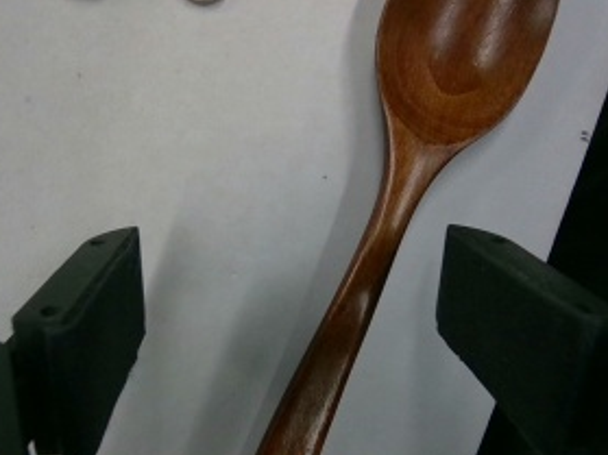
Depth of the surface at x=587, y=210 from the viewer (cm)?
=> Approximately 18.1 cm.
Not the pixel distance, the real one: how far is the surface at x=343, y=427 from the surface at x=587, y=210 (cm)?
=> Approximately 12.3 cm.
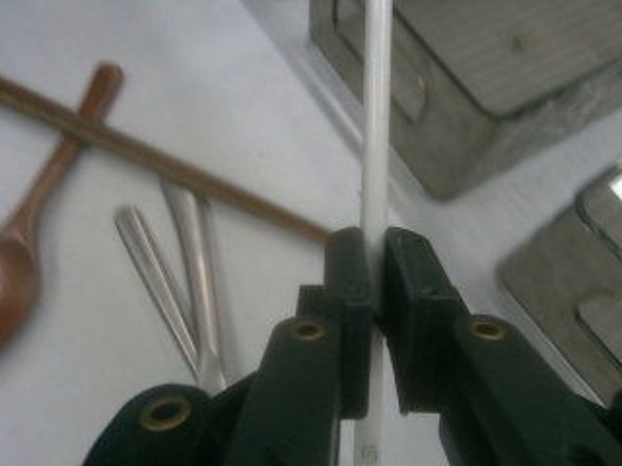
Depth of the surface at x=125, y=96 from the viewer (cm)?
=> Approximately 25.7 cm.
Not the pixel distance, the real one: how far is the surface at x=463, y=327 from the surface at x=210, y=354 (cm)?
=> Approximately 14.8 cm.
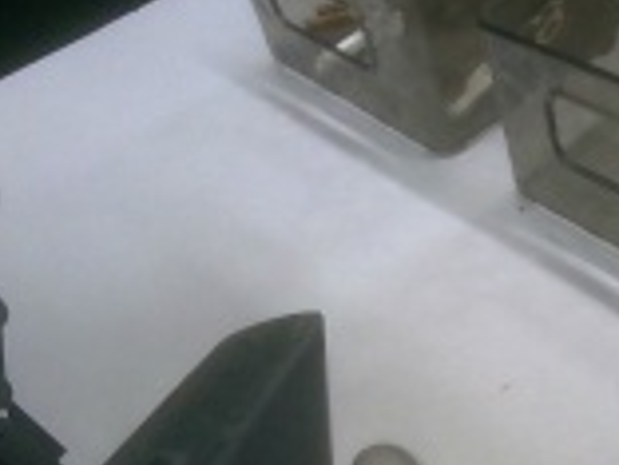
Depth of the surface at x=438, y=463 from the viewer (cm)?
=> Approximately 26.0 cm.
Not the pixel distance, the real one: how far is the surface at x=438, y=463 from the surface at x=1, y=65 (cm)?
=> Approximately 51.9 cm.
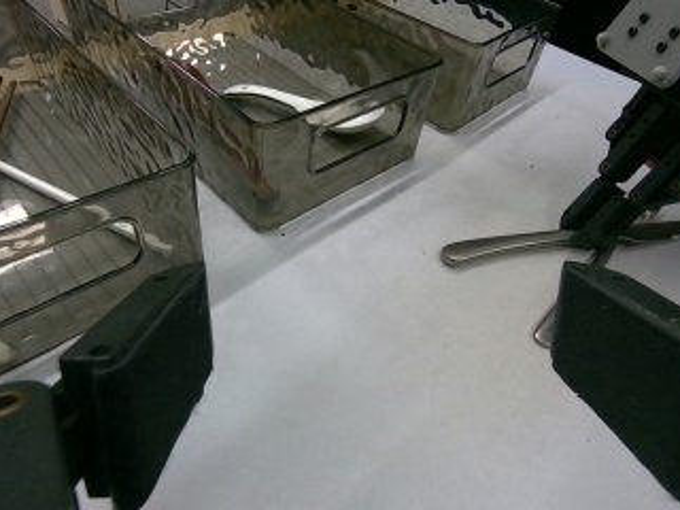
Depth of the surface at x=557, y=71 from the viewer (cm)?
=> Approximately 50.2 cm.
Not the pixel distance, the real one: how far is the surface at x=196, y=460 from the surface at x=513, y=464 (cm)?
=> Approximately 13.8 cm.
